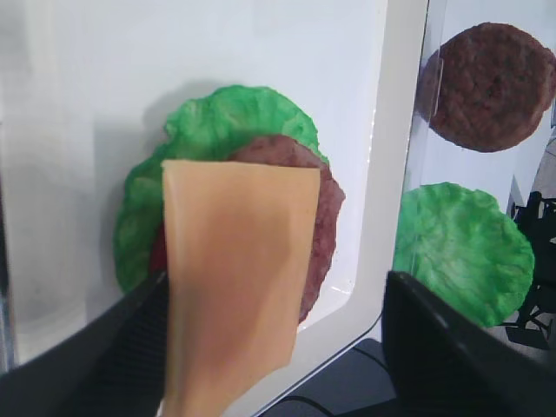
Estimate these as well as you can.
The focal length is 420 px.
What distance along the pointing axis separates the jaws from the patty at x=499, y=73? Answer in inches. 7.7 in.
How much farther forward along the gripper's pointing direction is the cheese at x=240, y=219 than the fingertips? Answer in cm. 1.9 cm.
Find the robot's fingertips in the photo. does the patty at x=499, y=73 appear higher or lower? Higher.
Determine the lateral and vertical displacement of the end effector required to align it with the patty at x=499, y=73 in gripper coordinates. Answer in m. 0.150 m to the right, then 0.037 m up.
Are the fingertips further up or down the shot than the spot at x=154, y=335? Up.
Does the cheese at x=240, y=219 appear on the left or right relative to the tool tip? Left.
